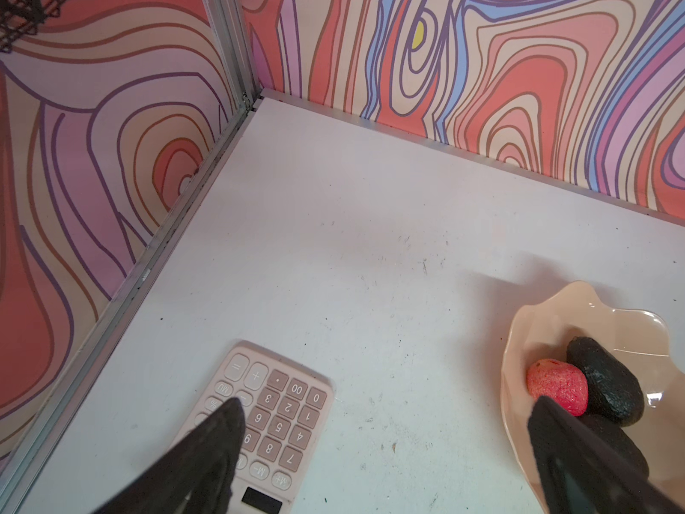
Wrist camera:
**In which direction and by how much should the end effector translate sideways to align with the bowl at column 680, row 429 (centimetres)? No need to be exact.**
33 centimetres to the right

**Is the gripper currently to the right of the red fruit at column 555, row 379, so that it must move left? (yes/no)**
No

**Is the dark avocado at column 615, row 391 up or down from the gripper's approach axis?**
Down

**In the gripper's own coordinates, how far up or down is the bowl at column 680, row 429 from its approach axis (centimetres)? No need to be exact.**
22 centimetres down

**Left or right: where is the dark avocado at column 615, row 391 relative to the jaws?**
Right

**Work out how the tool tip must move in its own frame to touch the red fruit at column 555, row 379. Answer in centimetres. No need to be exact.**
18 centimetres to the right, 16 centimetres down, 15 centimetres forward

